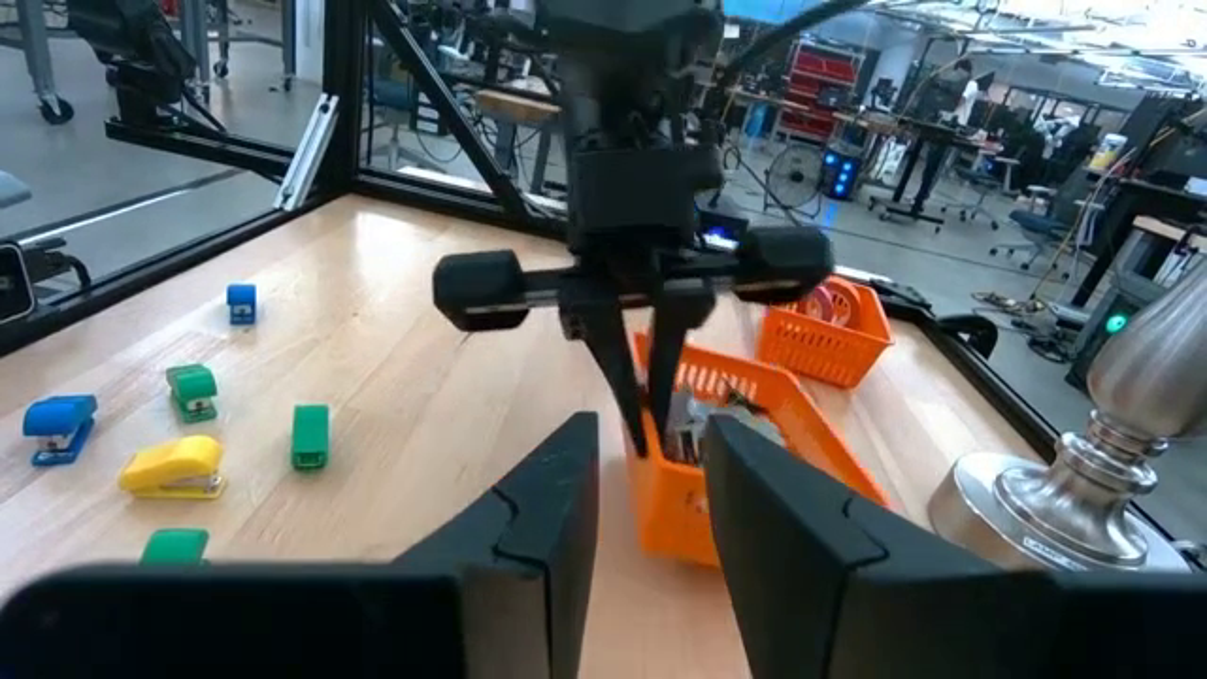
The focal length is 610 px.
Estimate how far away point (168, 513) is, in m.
0.270
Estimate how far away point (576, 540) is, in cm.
7.4
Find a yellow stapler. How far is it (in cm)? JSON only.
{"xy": [170, 470], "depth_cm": 27.0}
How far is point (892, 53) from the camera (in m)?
3.762
